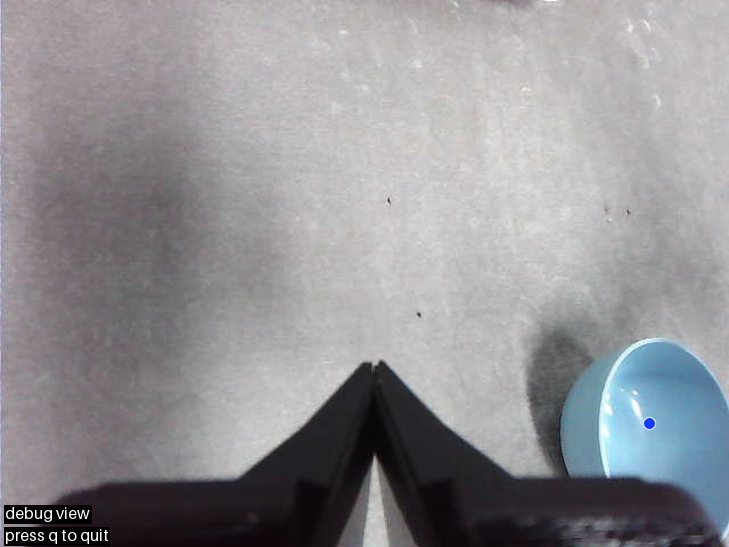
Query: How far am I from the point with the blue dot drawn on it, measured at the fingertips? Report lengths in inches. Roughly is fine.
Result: 12
